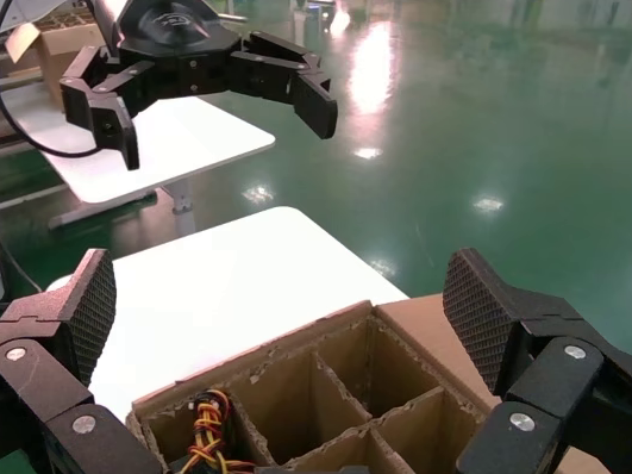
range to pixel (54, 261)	2086 mm.
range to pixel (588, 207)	2456 mm.
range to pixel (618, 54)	4353 mm.
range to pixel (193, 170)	1374 mm.
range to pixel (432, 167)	2758 mm.
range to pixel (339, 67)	4116 mm.
